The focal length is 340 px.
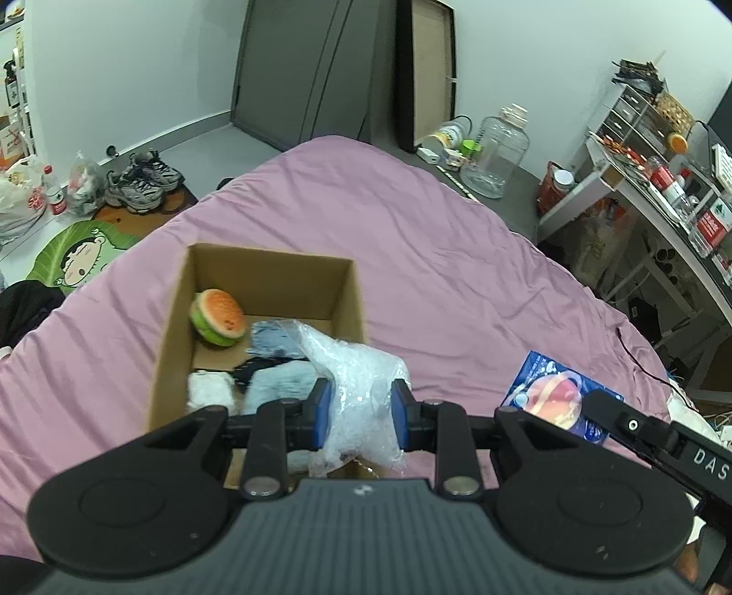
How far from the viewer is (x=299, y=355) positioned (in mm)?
305

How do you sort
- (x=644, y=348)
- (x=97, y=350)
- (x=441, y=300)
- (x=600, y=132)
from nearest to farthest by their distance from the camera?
(x=97, y=350), (x=441, y=300), (x=644, y=348), (x=600, y=132)

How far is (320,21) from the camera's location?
0.921 metres

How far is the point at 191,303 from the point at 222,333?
42 mm

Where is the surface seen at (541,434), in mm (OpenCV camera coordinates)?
(50, 36, 81)

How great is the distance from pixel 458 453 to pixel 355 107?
4.227 ft

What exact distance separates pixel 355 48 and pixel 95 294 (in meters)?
1.135

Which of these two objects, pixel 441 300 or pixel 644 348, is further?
pixel 644 348

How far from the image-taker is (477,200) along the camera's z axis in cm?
64.6

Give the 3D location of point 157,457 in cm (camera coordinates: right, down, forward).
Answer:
(-4.6, 3.4, 6.1)

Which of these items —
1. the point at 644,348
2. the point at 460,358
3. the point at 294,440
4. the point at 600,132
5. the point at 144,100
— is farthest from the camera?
the point at 144,100

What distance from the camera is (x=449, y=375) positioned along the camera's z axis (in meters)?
0.366

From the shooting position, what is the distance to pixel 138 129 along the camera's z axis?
1.000 metres

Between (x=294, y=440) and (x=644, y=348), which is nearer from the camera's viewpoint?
(x=294, y=440)

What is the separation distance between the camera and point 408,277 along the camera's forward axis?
44.7 cm

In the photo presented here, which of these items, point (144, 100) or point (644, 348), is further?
point (144, 100)

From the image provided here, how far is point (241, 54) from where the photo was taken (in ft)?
3.757

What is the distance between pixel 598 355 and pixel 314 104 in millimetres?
1273

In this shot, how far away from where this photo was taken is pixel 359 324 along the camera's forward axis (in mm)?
267

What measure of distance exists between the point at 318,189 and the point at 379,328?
0.818 ft

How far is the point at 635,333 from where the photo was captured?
0.518m

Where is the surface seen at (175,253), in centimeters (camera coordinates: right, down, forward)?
(-22.3, -6.2, 36.2)

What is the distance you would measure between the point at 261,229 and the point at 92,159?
1.083 metres
